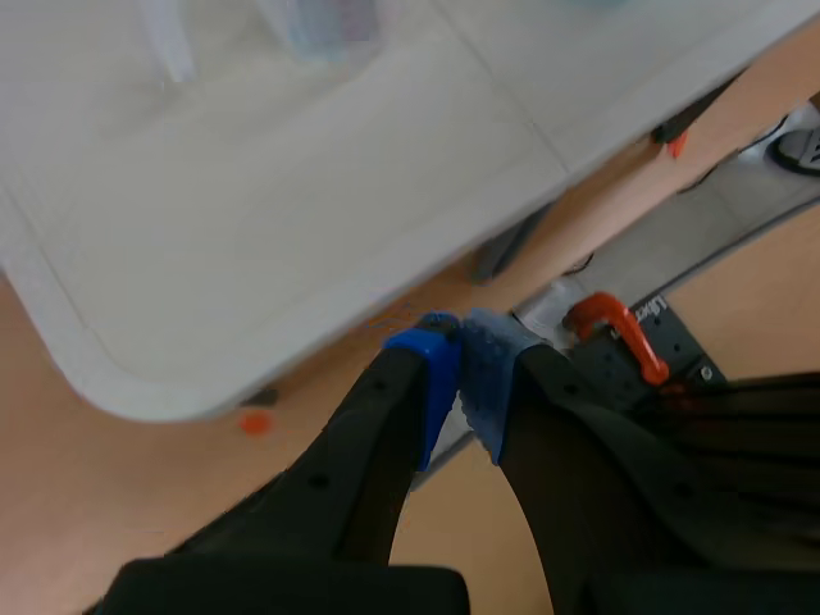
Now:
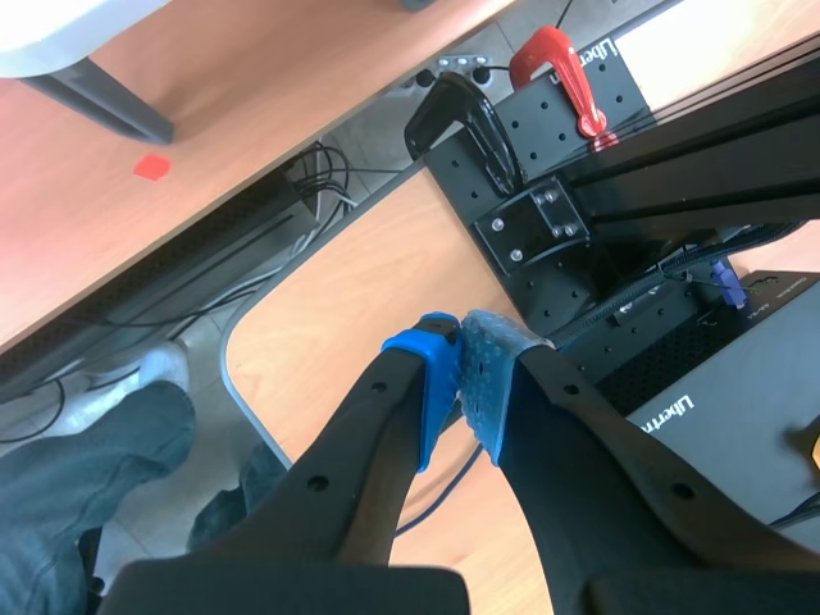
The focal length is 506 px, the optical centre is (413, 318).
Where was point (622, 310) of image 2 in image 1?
hidden
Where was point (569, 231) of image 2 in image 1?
hidden
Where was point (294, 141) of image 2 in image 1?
hidden
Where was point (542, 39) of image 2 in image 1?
[596, 301]
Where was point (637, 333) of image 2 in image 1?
hidden
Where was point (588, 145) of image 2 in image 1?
[655, 396]
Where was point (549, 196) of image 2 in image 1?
hidden
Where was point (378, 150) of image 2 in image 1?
hidden
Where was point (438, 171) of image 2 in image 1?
hidden
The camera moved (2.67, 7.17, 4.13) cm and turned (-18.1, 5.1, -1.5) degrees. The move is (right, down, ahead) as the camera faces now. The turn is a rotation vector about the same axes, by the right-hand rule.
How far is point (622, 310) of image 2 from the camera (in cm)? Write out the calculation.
Match in image 1: hidden, so can't triangulate
Depth by eye ≈ 43.7 cm
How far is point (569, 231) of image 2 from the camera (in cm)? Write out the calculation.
Match in image 1: hidden, so can't triangulate
Depth by eye ≈ 38.7 cm
